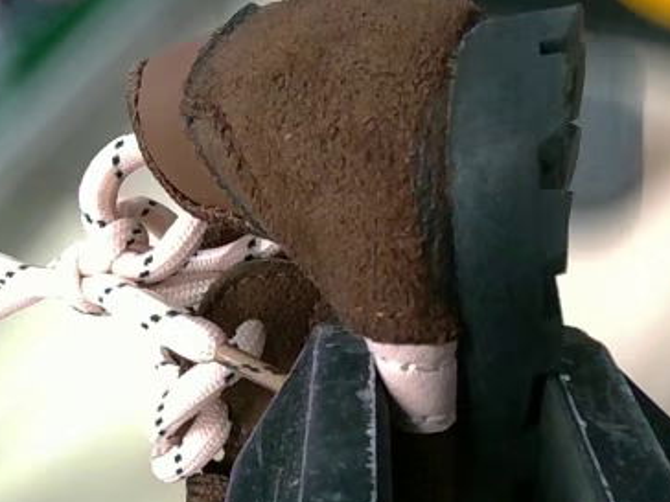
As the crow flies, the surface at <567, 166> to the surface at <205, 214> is 6.2 centimeters.
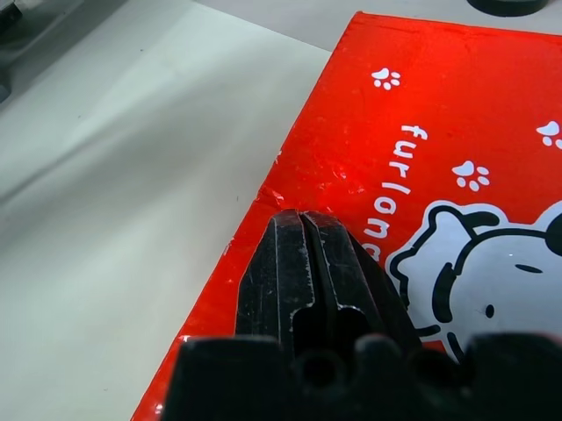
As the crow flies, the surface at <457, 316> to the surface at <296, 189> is 6.1 centimeters.
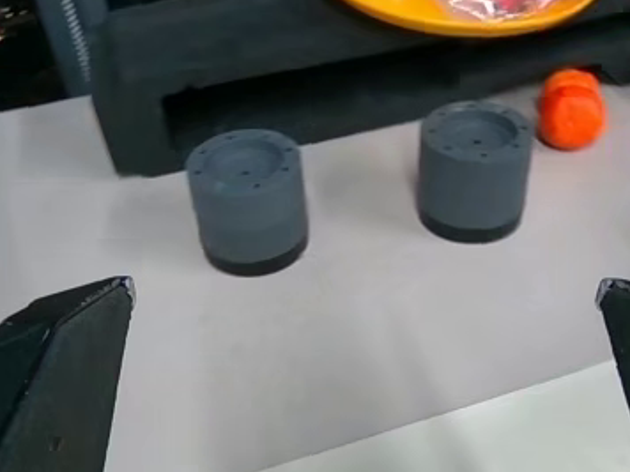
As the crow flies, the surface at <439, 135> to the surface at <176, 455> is 22.2 centimeters.
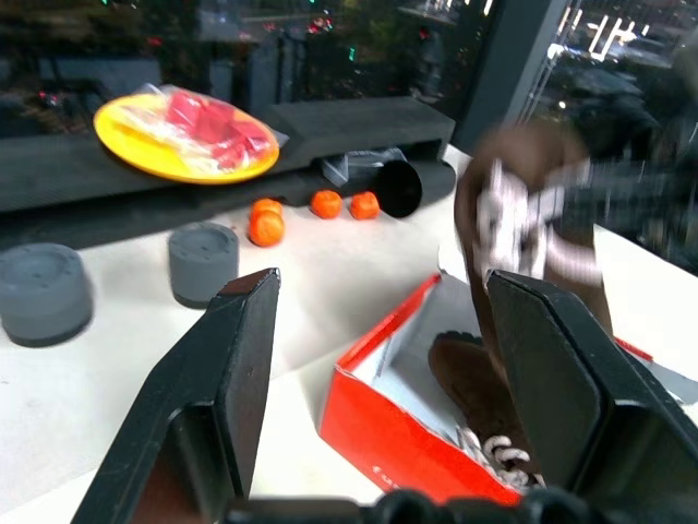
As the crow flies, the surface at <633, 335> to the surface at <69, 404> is 54.2 centimeters.
